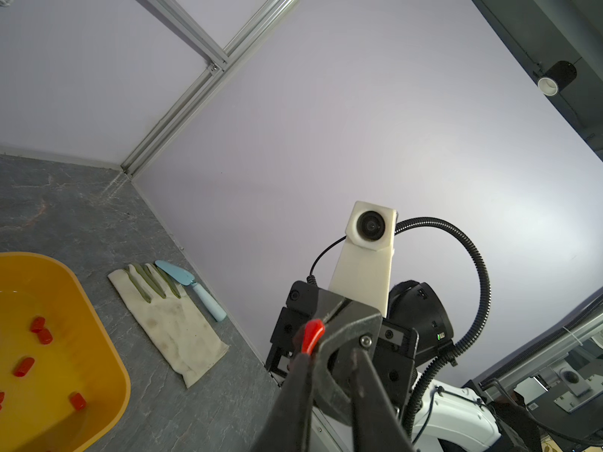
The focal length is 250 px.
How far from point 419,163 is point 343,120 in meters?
0.220

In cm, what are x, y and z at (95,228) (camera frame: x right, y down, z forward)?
(-41.0, 0.4, 55.8)

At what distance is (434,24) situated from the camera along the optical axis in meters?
0.584

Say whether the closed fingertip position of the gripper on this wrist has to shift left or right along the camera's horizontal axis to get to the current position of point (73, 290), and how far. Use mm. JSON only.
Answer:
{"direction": "left", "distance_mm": 325}

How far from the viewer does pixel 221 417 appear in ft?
1.648

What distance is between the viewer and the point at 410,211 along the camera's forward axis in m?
0.620

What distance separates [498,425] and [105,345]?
54.2 cm

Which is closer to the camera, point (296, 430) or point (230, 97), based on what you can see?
point (296, 430)

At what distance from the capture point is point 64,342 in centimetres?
38.9

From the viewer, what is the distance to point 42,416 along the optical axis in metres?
0.338

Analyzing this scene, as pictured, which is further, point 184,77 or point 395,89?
point 184,77

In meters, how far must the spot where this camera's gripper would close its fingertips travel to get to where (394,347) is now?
0.088

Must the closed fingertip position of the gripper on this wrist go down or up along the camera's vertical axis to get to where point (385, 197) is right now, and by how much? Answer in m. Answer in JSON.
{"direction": "up", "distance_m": 0.119}

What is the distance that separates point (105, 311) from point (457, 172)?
770 millimetres

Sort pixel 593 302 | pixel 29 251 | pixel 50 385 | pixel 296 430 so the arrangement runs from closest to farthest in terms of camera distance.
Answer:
pixel 296 430
pixel 50 385
pixel 29 251
pixel 593 302

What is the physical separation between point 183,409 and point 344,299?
45.3 centimetres

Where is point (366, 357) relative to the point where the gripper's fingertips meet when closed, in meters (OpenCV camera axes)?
(0.013, -0.006, -0.008)

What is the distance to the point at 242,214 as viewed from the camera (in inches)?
28.13

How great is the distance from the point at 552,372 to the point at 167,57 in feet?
3.707

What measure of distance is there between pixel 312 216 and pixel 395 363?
21.01 inches

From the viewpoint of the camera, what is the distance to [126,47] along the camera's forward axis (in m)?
0.542

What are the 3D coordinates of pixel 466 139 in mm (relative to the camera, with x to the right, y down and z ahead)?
(405, -199, 581)

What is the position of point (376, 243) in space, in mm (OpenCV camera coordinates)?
(50, 11, 164)

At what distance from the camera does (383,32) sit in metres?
0.611

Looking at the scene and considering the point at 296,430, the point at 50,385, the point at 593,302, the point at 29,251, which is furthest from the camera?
the point at 593,302

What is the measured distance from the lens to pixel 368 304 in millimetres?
161

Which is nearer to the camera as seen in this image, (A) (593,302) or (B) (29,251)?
(B) (29,251)
